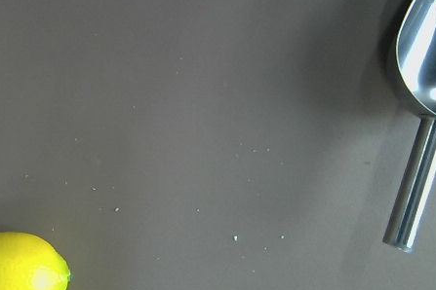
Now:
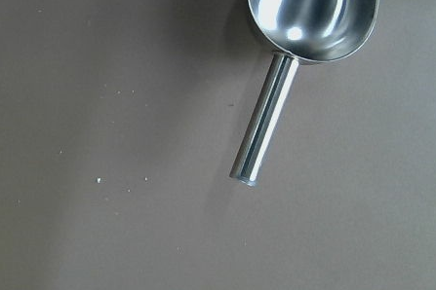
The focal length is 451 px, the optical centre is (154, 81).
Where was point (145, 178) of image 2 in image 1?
[282, 236]
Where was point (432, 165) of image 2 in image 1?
out of view
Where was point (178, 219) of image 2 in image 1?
[316, 277]
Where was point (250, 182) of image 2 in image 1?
[407, 249]
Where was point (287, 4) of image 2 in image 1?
[429, 63]
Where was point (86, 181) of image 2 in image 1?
[222, 239]
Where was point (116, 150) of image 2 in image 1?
[252, 208]
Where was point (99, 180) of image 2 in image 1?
[235, 238]
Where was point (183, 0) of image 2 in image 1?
[317, 58]
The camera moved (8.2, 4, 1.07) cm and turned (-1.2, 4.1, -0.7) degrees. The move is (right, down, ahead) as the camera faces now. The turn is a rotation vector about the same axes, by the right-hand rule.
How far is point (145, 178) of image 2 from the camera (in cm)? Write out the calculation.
Match in image 1: (282, 236)
Lens distortion: small
With the camera's turn undone = (282, 236) rotated by (1.2, -4.1, 0.7) degrees = (245, 224)
Shift in x = 245 − 145 = 100 px
Pixels from centre = 245 − 154 = 91 px
Depth = (focal length × move right − pixels from centre × move ahead) / shift = (451 × 8.2 − 91 × 1.07) / 100 = (3698.2 − 97.37) / 100 = 3600.83 / 100 = 36.0 cm
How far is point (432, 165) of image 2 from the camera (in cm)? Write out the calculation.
Match in image 1: out of view, so can't triangulate
Depth by eye ≈ 37.1 cm
